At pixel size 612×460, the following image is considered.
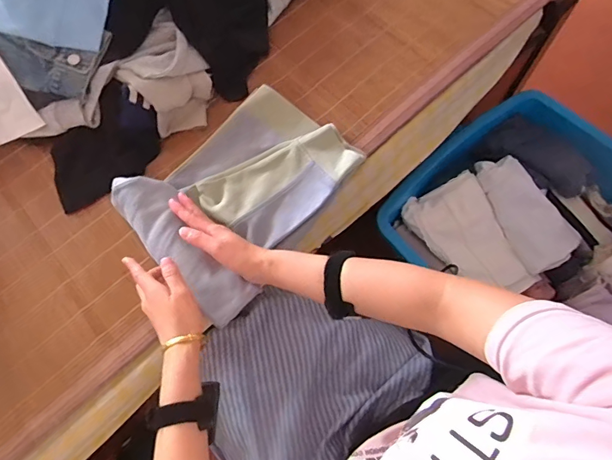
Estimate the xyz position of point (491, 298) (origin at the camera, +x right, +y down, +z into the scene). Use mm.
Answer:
(172, 63, 389)

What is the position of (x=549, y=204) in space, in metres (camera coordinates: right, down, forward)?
(0.445, -0.046, 0.770)

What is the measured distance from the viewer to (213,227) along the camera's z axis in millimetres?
543

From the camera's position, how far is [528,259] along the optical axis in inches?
30.54

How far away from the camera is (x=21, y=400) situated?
0.539 m

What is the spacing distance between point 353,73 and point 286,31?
0.486 feet

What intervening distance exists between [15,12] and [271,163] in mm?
416

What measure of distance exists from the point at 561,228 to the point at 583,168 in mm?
147

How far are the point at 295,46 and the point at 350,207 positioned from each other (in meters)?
0.289

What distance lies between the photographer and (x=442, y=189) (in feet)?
2.505

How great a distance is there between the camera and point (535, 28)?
29.75 inches

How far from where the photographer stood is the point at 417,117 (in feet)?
2.152

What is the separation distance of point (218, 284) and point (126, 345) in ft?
0.501

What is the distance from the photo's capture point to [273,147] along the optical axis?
0.635 metres

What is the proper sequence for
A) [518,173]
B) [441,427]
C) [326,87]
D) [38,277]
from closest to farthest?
[441,427] < [38,277] < [326,87] < [518,173]

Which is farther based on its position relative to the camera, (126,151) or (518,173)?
(518,173)

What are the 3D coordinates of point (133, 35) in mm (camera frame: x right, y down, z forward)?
(-271, -306, 660)

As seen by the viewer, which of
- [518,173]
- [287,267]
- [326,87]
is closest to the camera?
[287,267]

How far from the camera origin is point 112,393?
0.539 m

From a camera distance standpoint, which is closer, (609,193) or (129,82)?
(129,82)

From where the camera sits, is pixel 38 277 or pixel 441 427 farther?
pixel 38 277

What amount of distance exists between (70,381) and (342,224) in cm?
44.0

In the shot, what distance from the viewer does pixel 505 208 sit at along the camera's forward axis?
0.779m
